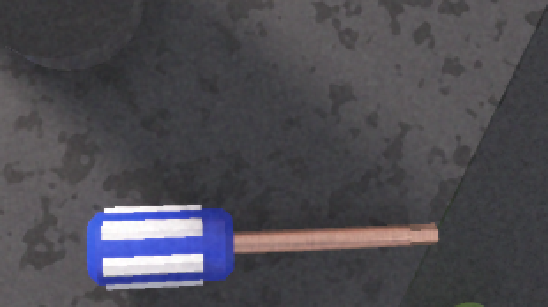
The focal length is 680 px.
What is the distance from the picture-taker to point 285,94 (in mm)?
235

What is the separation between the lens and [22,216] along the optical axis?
223mm

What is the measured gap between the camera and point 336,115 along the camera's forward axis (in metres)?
0.238

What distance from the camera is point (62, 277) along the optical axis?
225mm

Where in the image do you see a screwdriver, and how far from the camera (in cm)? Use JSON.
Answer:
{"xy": [209, 244], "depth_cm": 20.8}

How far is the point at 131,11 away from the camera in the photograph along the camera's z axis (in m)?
0.199

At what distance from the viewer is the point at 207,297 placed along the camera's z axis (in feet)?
0.762
